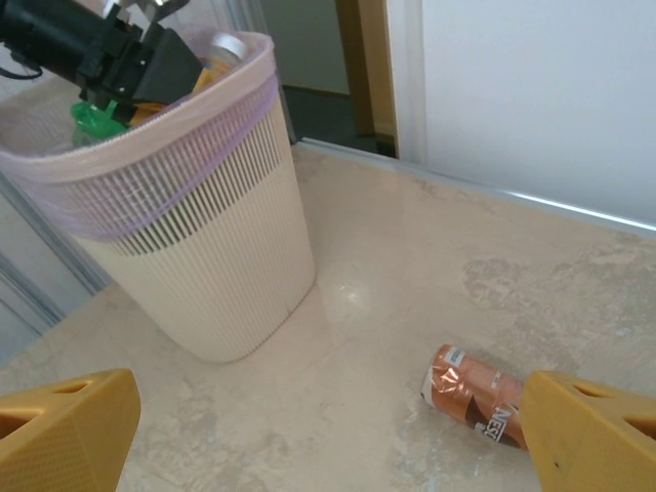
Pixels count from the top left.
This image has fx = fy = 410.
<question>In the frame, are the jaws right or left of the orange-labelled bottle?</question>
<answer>Left.</answer>
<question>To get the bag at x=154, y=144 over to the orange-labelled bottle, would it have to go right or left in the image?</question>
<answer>Right.</answer>
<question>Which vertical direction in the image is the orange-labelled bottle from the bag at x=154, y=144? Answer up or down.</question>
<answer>Down.</answer>
